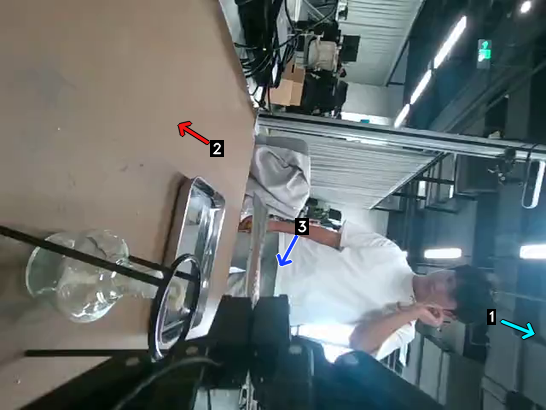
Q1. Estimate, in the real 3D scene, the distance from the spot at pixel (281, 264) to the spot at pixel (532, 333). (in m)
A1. 3.53 metres

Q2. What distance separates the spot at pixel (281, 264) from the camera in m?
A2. 1.32 metres

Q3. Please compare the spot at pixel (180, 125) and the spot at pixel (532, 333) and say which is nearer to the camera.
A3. the spot at pixel (180, 125)

